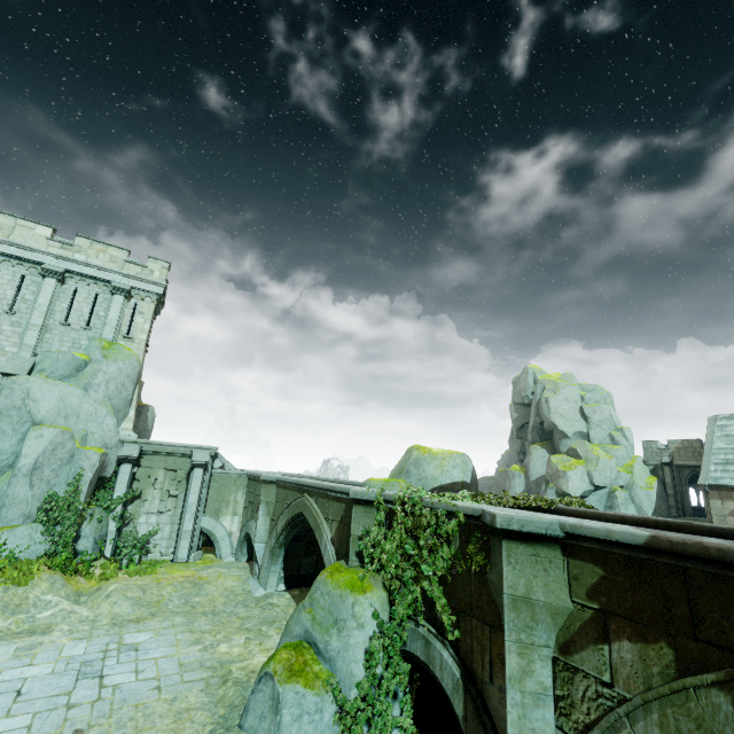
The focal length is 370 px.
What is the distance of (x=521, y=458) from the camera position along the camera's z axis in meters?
60.8

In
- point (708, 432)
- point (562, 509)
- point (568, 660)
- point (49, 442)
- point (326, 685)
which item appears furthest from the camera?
point (708, 432)

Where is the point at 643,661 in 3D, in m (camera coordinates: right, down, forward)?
(3.44, 3.65, 4.56)

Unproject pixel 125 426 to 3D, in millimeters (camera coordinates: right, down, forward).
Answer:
(-13095, 3204, 19906)

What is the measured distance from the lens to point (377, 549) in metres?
9.09

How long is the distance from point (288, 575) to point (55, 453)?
460 inches

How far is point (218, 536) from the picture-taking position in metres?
21.0

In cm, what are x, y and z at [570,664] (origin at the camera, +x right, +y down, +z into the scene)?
(291, 426, 525)

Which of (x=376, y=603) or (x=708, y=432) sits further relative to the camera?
(x=708, y=432)

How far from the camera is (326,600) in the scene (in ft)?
29.2

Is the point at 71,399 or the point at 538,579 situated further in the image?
the point at 71,399

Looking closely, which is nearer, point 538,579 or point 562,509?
point 538,579

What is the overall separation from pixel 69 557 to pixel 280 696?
1317 centimetres

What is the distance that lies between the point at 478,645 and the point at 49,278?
24972 mm

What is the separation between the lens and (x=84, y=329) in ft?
66.1

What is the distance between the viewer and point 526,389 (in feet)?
160

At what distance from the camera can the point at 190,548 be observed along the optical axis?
1994 cm

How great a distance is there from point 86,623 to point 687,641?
53.2ft

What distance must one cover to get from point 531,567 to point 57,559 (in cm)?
1813

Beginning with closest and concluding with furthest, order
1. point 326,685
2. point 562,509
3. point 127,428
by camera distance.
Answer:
point 326,685 < point 562,509 < point 127,428

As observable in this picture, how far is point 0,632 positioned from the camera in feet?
36.4

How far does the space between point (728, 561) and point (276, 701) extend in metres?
8.14

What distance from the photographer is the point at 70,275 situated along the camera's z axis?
797 inches
